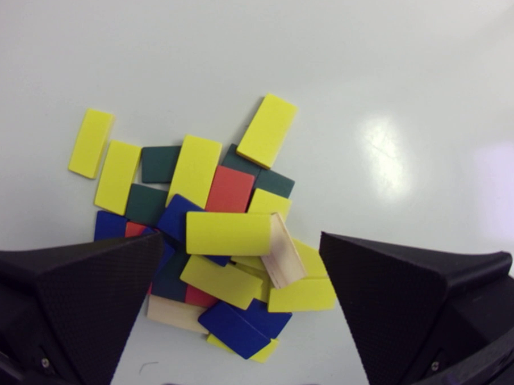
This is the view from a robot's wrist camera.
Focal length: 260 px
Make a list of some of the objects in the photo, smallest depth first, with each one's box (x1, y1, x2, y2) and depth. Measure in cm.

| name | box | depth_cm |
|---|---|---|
| yellow wooden block | [186, 212, 271, 256] | 12.4 |
| blue wooden block | [157, 194, 204, 243] | 12.9 |
| blue wooden block | [198, 301, 270, 359] | 13.1 |
| yellow wooden block | [180, 255, 263, 309] | 13.2 |
| yellow wooden block | [268, 278, 336, 312] | 13.3 |
| red wooden block | [205, 166, 255, 212] | 13.4 |
| yellow wooden block | [207, 334, 279, 363] | 13.5 |
| yellow wooden block | [166, 135, 222, 208] | 13.6 |
| yellow wooden block | [247, 188, 291, 221] | 13.6 |
| blue wooden block | [231, 299, 292, 338] | 13.6 |
| red wooden block | [185, 285, 219, 308] | 13.7 |
| yellow wooden block | [147, 295, 208, 334] | 13.7 |
| red wooden block | [124, 221, 146, 237] | 13.8 |
| blue wooden block | [94, 211, 127, 241] | 13.8 |
| yellow wooden block | [237, 94, 296, 169] | 13.9 |
| yellow wooden block | [292, 238, 328, 277] | 13.9 |
| dark green wooden block | [125, 183, 168, 226] | 14.0 |
| yellow wooden block | [95, 140, 141, 216] | 14.0 |
| yellow wooden block | [68, 109, 114, 179] | 14.0 |
| dark green wooden block | [141, 146, 181, 183] | 14.1 |

